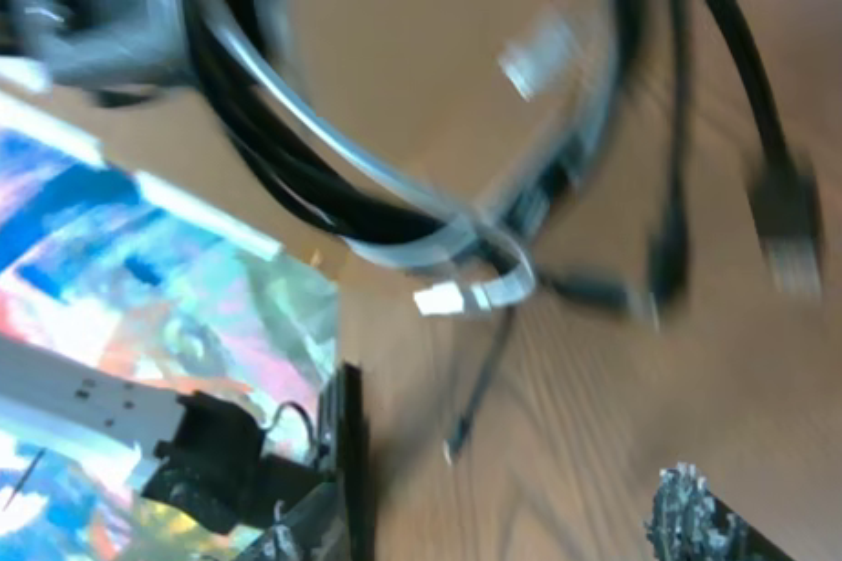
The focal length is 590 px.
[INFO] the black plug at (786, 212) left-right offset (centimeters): 14.2 to the right
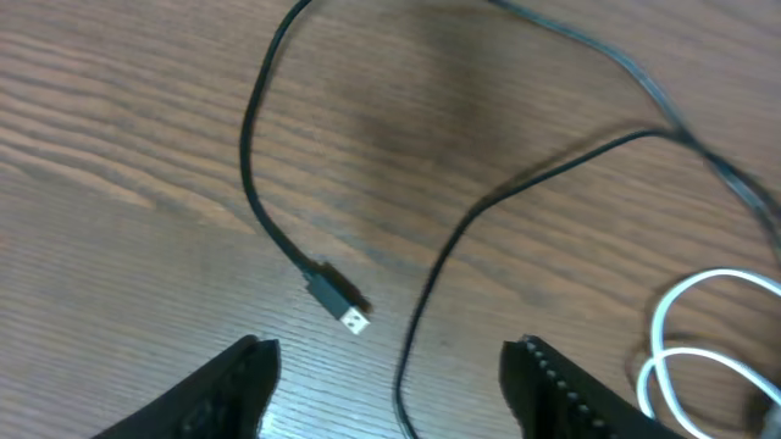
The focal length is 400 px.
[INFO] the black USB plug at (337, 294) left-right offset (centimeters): 3.1 to the left
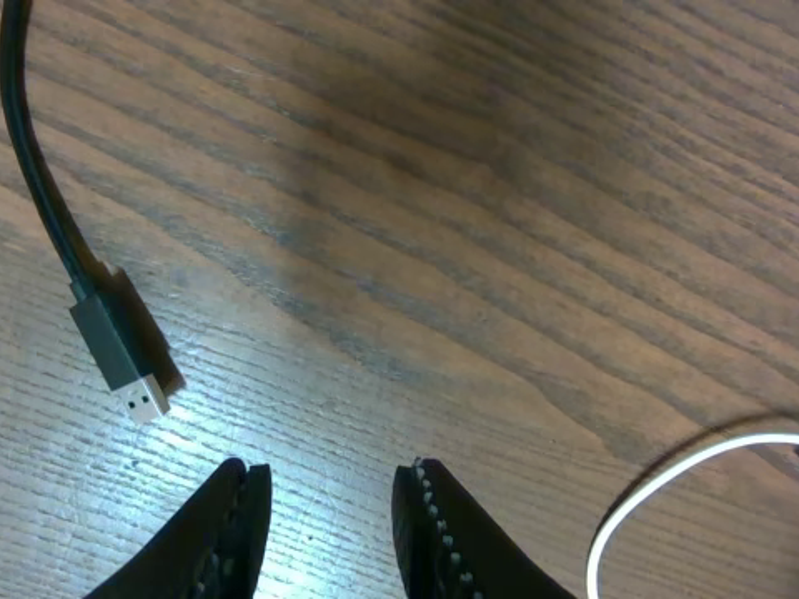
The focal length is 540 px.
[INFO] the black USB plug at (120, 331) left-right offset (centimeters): 6.0 to the left
